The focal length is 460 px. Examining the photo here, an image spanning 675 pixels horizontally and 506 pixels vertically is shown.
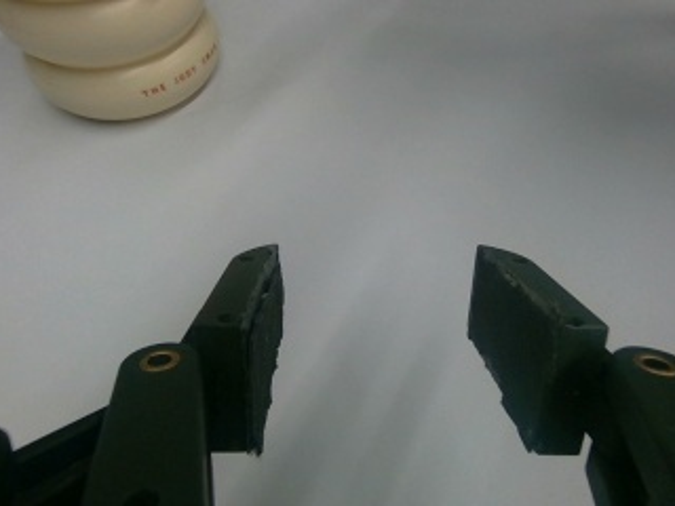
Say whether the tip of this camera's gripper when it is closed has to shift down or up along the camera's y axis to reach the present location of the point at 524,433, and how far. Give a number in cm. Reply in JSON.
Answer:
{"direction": "down", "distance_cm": 2.4}

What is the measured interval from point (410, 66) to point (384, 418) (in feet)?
0.686

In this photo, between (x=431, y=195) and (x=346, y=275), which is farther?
(x=431, y=195)

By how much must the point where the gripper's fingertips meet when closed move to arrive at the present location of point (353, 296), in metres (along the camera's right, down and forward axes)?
(-0.003, 0.011, 0.083)

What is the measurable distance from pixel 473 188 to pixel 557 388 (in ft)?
0.558

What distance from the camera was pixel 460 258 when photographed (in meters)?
0.209

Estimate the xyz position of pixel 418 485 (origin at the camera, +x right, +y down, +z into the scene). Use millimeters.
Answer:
(28, 81, 158)

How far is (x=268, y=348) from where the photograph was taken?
3.47 inches

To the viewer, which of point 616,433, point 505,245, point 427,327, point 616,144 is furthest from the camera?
point 616,144

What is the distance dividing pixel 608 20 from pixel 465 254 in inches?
9.07

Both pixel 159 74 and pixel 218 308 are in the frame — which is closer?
pixel 218 308

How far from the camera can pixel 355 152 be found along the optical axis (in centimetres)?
24.1

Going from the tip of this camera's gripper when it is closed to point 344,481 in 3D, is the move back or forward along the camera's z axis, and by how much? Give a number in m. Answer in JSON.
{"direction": "forward", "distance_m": 0.045}

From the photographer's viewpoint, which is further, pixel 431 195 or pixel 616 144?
pixel 616 144

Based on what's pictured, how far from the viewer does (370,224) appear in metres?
0.217

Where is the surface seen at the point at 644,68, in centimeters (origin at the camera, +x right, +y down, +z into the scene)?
(19.4, -11.6, 28.7)

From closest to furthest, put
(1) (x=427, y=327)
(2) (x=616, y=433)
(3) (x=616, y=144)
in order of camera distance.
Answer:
(2) (x=616, y=433)
(1) (x=427, y=327)
(3) (x=616, y=144)

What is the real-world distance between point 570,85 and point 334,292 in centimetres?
20.1

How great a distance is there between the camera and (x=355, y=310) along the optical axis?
0.193m

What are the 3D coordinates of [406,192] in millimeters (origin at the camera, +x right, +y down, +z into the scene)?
(34, -30, 228)

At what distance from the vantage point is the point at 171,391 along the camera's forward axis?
0.206 ft

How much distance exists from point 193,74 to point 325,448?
19.5cm

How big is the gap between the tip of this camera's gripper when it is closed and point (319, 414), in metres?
0.079

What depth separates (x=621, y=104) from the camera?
0.879 feet

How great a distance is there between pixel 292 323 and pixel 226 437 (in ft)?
0.377

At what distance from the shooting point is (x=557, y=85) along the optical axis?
275mm

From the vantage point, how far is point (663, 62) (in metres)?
0.291
